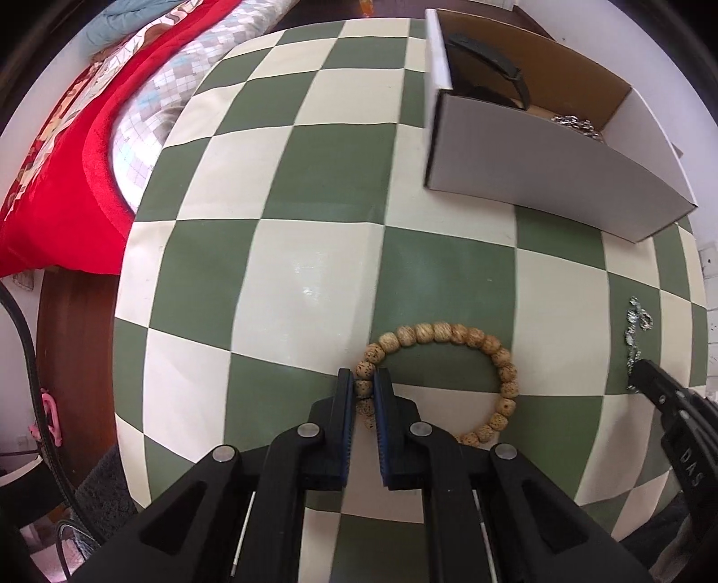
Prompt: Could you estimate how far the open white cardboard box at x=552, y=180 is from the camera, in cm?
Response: 10.4 centimetres

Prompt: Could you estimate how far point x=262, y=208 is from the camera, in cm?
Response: 15.0 centimetres

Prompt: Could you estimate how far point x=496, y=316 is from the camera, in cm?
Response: 12.7 centimetres

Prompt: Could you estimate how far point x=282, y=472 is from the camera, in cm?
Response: 5.6 centimetres

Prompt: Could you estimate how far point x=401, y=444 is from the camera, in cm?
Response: 7.2 centimetres

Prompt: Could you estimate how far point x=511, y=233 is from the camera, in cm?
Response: 13.3 centimetres

